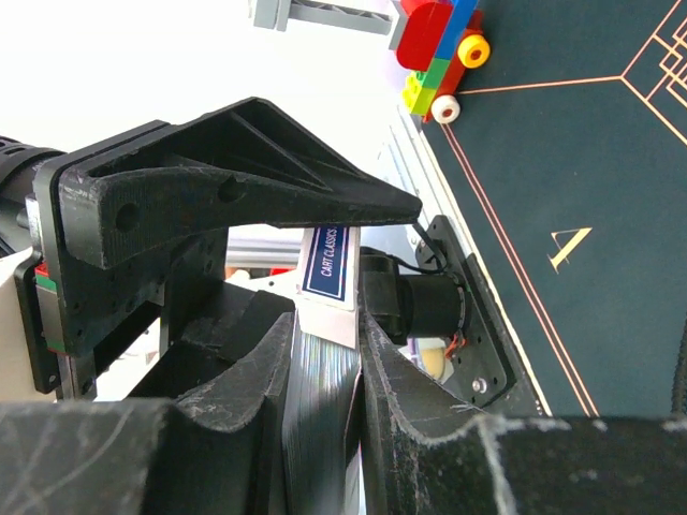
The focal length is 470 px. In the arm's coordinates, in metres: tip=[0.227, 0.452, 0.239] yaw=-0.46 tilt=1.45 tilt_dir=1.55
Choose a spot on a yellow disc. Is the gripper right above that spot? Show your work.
Yellow disc: pixel (474, 45)
Where the gripper would land: (327, 346)
Offset right in the picture: about -0.153 m, ignoring height (the point only appears right of the landing spot because of the viewpoint)
Offset up in the picture: about 0.299 m
Picture right, in the arm's axes = (cos(yaw), sin(yaw)) = (cos(-0.46), sin(-0.46)) = (0.896, -0.444)
Picture up, in the arm's axes = (-sin(yaw), cos(yaw)) = (0.444, 0.896)
Move = offset right * picture right + offset up * picture up = -0.153 * (0.896, -0.444) + 0.299 * (0.444, 0.896) = (-0.004, 0.336) m
New position = tip + move = (0.227, 0.452) + (-0.004, 0.336) = (0.223, 0.788) m
Length of the move = sqrt((-0.004)^2 + 0.336^2) = 0.336 m
Lined up (within 0.02 m)? 0.336 >= 0.02, so no
